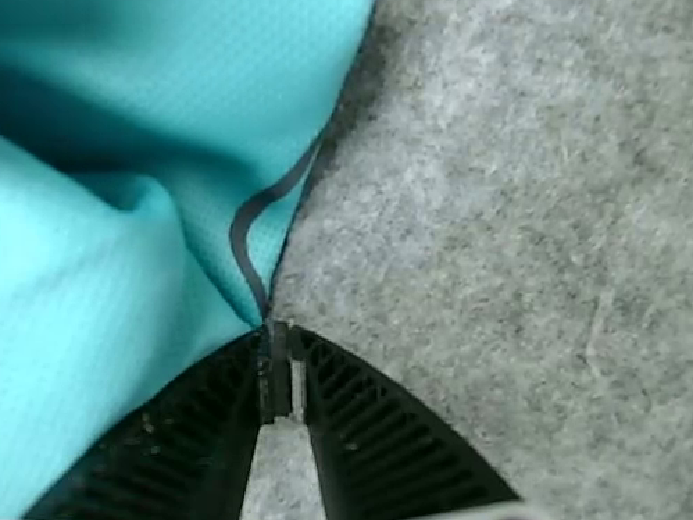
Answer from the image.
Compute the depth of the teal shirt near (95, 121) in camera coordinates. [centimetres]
10 centimetres
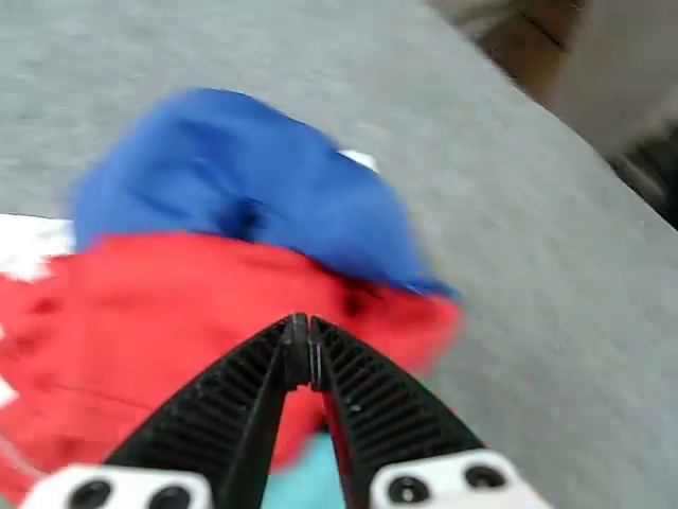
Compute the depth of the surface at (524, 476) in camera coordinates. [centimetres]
29 centimetres
